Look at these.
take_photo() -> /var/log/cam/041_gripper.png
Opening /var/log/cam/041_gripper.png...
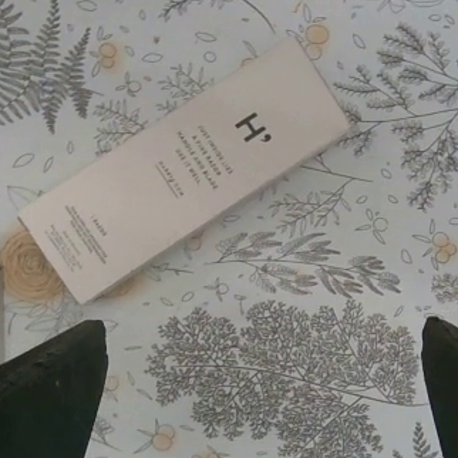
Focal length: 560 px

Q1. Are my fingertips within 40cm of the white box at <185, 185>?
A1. yep

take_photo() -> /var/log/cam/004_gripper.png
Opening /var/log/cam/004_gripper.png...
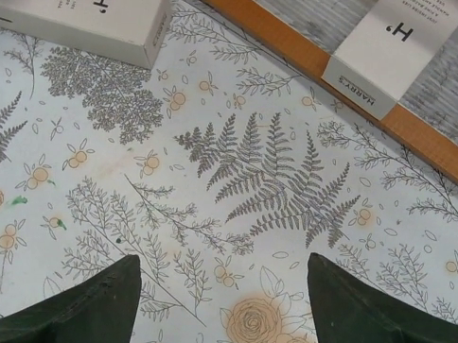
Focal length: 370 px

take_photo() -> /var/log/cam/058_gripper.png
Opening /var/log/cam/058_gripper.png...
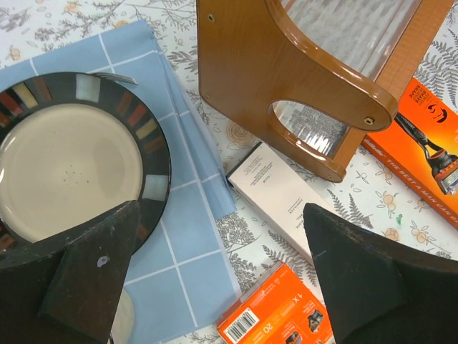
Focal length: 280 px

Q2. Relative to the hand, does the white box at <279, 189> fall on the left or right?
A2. right

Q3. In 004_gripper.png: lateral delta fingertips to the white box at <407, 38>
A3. 12.6cm right

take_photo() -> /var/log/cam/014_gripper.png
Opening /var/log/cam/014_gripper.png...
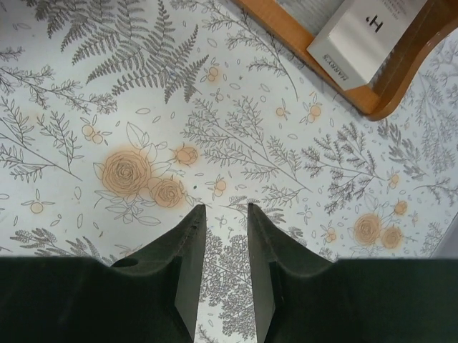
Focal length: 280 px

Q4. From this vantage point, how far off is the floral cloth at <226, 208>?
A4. 28.2cm

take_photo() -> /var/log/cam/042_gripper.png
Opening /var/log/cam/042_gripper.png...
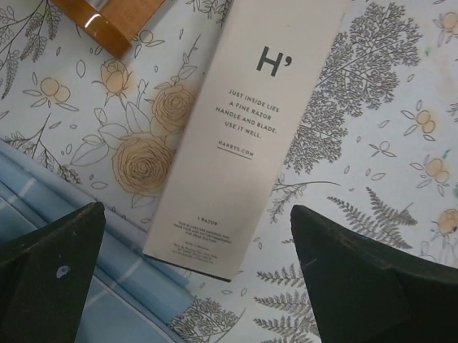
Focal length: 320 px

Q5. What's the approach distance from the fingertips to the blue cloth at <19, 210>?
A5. 2.1cm

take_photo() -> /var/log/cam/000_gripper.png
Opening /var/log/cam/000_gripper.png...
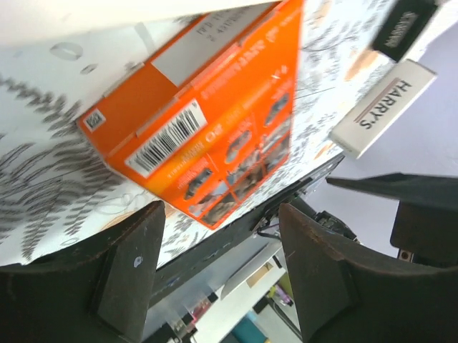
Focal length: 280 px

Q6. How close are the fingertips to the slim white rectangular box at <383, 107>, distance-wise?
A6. 38.5cm

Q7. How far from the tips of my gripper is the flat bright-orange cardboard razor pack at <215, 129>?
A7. 4.3cm

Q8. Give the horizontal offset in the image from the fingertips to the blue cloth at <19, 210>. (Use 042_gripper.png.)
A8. 10.6cm left

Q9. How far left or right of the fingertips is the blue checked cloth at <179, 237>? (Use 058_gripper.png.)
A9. 4.8cm left

